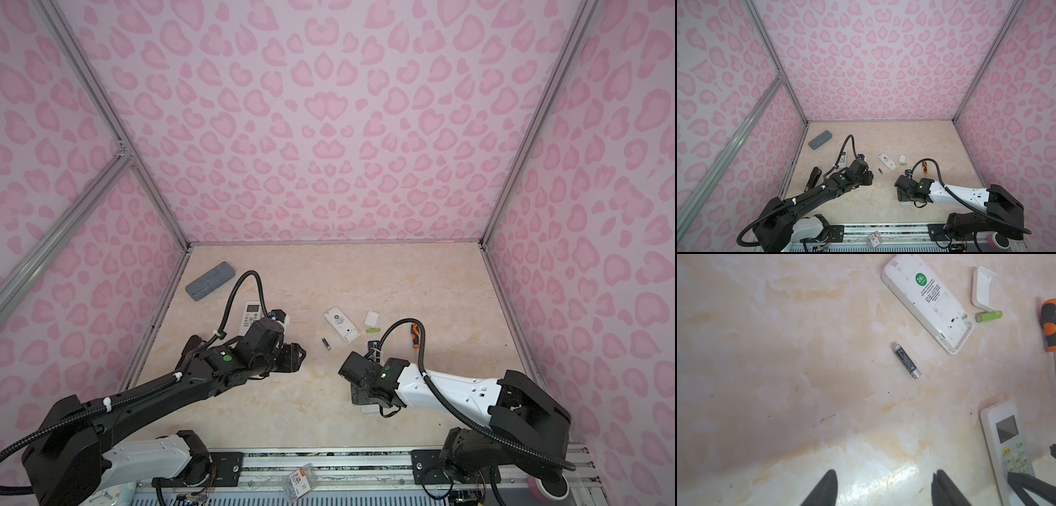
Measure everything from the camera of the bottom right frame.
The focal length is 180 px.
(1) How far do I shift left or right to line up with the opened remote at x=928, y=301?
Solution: right by 2.1 inches
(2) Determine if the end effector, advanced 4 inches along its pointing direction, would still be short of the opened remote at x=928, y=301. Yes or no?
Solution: yes
